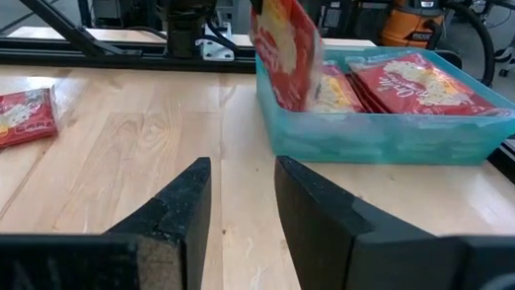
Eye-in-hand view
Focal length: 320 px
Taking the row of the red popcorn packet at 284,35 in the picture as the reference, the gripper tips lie below it.
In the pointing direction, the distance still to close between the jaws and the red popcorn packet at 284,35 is 23.1 cm.
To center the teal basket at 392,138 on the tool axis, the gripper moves 17.1 cm to the right and 7.9 cm down.
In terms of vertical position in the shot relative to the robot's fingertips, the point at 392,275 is further down.
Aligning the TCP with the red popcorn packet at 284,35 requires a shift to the right.
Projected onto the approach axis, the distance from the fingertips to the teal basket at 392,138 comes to 19.4 cm.
